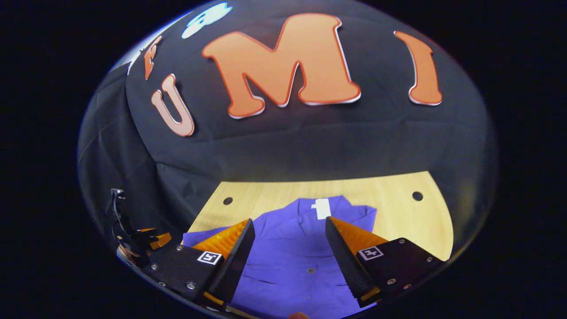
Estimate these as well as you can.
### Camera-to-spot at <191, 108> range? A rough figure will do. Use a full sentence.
Seen from the camera, the spot at <191, 108> lies at a depth of 379 millimetres.

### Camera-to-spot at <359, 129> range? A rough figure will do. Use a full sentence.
Seen from the camera, the spot at <359, 129> lies at a depth of 363 millimetres.

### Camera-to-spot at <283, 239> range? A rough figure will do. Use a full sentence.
Seen from the camera, the spot at <283, 239> lies at a depth of 370 millimetres.

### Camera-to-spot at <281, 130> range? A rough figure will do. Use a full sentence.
Seen from the camera, the spot at <281, 130> lies at a depth of 412 millimetres.

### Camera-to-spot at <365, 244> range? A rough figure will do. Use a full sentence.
Seen from the camera, the spot at <365, 244> lies at a depth of 78 millimetres.

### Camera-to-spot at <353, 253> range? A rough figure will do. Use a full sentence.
Seen from the camera, the spot at <353, 253> lies at a depth of 71 millimetres.

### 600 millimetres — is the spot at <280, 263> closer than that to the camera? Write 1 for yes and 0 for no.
1

